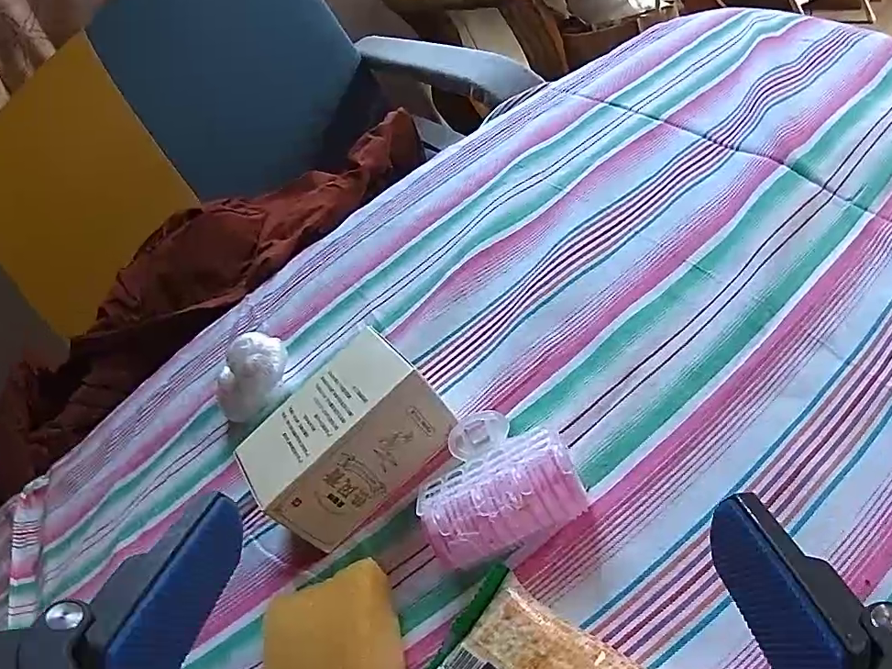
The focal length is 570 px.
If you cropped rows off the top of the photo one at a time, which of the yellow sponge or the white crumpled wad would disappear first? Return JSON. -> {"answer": "the white crumpled wad"}
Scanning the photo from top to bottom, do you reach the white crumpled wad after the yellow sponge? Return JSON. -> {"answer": "no"}
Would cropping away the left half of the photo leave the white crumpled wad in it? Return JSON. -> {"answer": "no"}
